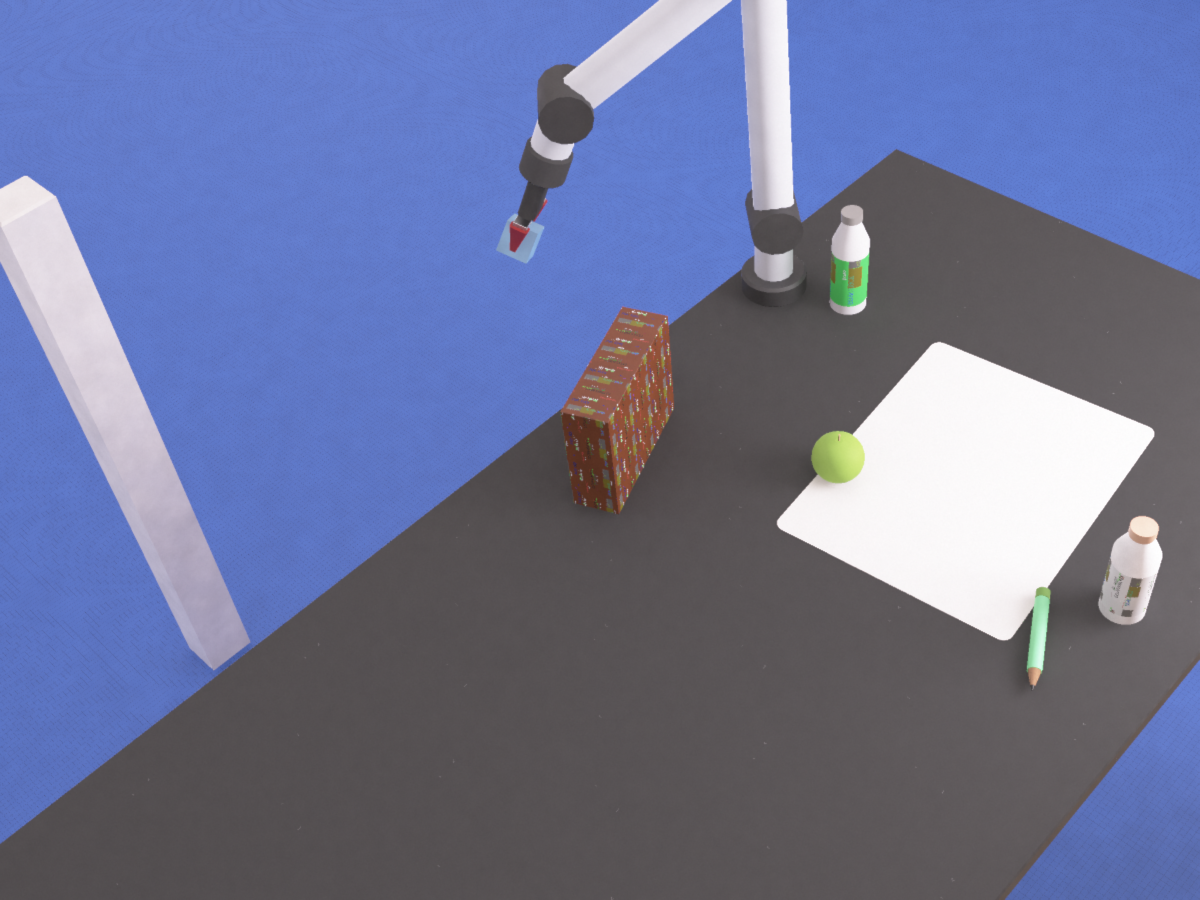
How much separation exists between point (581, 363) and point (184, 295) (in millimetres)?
1088

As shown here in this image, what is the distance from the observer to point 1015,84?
4081mm

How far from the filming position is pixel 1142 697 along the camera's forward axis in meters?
1.633

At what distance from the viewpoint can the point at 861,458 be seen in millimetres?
1857

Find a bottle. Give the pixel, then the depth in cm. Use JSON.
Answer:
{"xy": [849, 263], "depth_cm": 204.6}

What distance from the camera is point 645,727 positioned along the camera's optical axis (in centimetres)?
166.2

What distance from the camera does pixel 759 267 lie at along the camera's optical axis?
2121 mm

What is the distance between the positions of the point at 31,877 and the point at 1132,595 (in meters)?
1.269

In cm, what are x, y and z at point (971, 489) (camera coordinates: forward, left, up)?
(186.4, -47.5, -5.1)

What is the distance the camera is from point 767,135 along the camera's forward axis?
194.3 cm

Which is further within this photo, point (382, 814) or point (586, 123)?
point (586, 123)

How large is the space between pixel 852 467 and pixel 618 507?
0.303m

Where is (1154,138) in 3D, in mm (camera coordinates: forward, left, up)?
(3855, -1467, 824)

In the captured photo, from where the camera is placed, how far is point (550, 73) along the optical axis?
6.303ft

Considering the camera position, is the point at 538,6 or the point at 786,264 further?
the point at 538,6

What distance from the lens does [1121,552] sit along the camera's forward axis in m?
1.637

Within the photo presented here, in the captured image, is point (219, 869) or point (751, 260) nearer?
point (219, 869)

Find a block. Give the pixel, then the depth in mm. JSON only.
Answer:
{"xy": [526, 243], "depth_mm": 2056}

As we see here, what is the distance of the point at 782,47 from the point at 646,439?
532 millimetres
